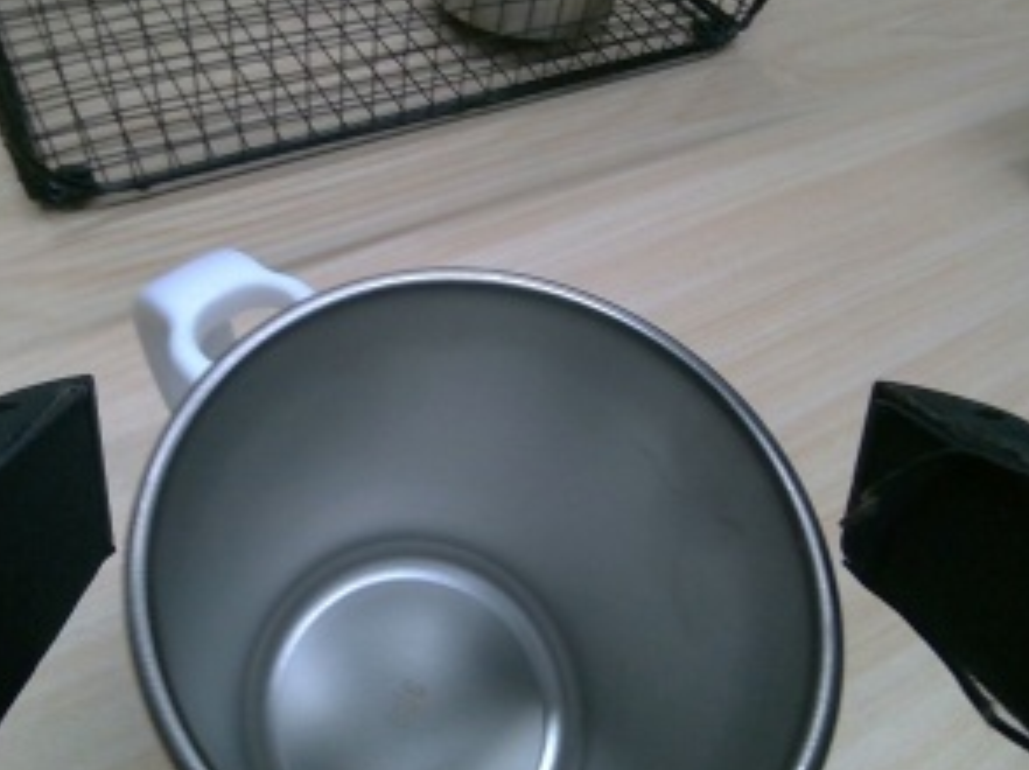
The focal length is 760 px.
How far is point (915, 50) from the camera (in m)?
0.377
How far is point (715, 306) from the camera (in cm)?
26.0
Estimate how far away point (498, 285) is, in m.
0.105
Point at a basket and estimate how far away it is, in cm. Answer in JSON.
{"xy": [180, 61], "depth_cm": 31.7}
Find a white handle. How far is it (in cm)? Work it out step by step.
Position in the image: (197, 299)
Opposite edges: (148, 358), (258, 265)
Size in the image = sqrt((258 - 148)**2 + (358 - 265)**2) = 144 px
True size ~ 2.5 cm
Distance = focal length * true size / size in the image = 760 * 2.5 / 144 = 13.2 cm
